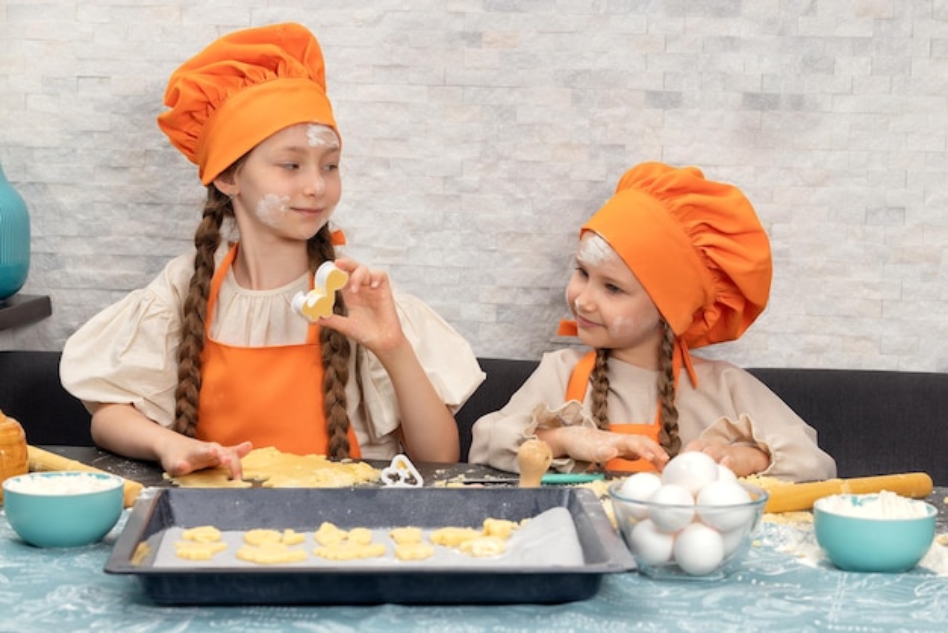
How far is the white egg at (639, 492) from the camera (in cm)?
206.3
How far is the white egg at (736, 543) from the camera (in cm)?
202.0
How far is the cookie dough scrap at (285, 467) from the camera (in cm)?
248.6
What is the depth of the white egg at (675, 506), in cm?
201.7
